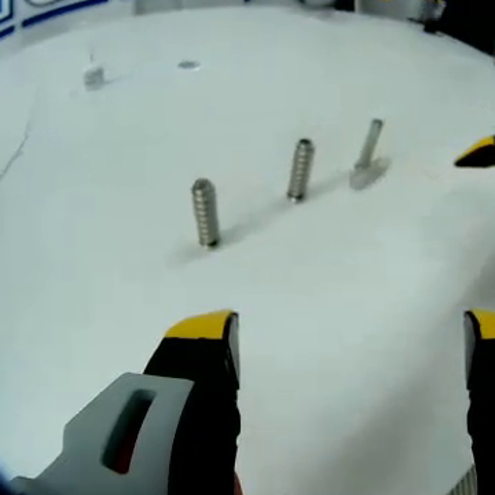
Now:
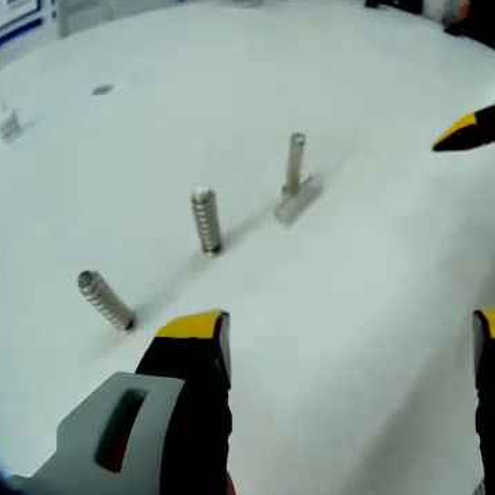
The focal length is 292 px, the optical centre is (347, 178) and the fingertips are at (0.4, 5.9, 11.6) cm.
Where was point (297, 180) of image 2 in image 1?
[369, 158]
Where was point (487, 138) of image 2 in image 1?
out of view
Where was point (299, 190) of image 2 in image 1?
[369, 167]
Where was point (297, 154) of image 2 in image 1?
[375, 135]
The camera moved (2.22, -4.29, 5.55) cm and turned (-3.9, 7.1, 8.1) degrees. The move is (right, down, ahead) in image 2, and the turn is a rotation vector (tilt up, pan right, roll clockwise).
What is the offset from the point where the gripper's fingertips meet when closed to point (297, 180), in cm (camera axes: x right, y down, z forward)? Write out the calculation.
Same point in image 1: (369, 158)
Lens distortion: small
With the camera's turn undone = (369, 158) rotated by (3.9, -7.1, -8.1) degrees = (328, 138)
Shift in y = 138 − 180 = -42 px
Pixels from centre = 138 − 178 = -40 px
Depth = (focal length × move down − pixels from centre × move ahead) / shift = (292 × (-4.29) − (-40) × 5.55) / (-42) = (-1252.68 − (-222)) / (-42) = -1030.68 / (-42) = 24.5 cm
Right of the camera = (x − centre x) × depth / focal length = (297 − 347) × 24.5 / 292 = -4.2 cm
Down from the camera = (y − centre y) × depth / focal length = (180 − 178) × 24.5 / 292 = 0.2 cm
Offset = (right, down, depth) − fingertips = (-4.2, 0.2, 24.5) − (0.4, 5.9, 11.6) = (-4.6, -5.7, 12.9) cm
Between the fingers? no
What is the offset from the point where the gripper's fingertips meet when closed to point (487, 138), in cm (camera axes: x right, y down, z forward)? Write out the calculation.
Same point in image 1: out of view, so can't triangulate
Depth by eye ≈ 22.6 cm
Right of the camera ≈ 11.9 cm
Down from the camera ≈ -3.4 cm
Offset = (right, down, depth) − fingertips = (11.9, -3.4, 22.6) − (0.4, 5.9, 11.6) = (11.5, -9.3, 11.0) cm
Between the fingers? no
